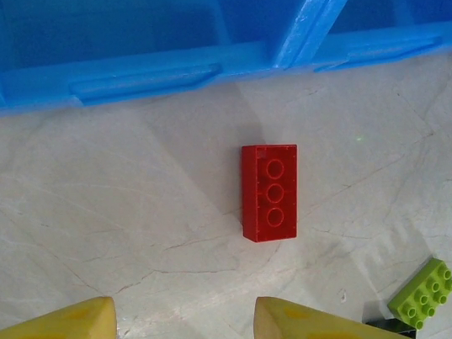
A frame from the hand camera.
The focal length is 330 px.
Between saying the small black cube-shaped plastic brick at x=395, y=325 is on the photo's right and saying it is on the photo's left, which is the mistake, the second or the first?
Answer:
The second
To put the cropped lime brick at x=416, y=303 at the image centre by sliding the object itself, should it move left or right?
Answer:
Left
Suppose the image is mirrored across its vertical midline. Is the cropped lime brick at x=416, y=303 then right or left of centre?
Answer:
Left
